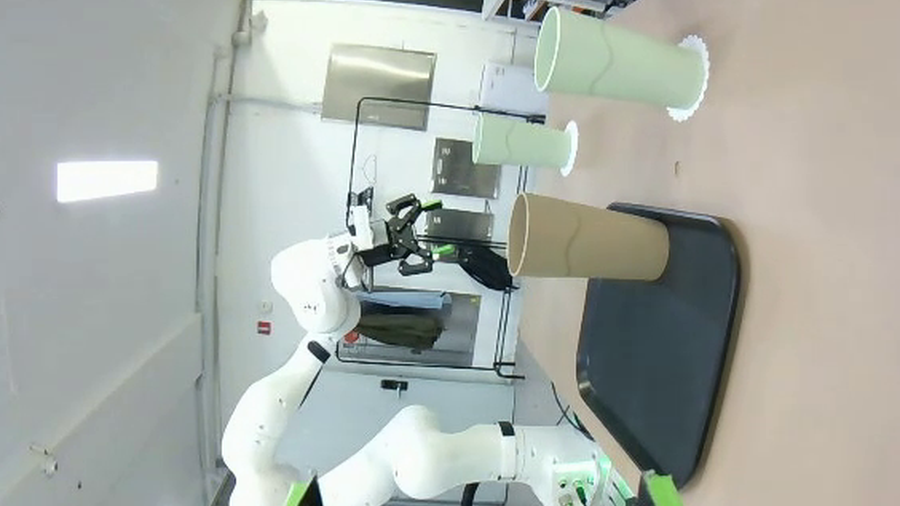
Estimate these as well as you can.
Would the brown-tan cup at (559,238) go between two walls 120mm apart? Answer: yes
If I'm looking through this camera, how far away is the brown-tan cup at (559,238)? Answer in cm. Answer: 54.6cm
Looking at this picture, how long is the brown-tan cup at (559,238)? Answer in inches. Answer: 6.6in
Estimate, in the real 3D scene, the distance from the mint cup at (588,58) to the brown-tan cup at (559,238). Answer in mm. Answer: 175mm
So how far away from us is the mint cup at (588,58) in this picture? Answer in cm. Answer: 48.2cm
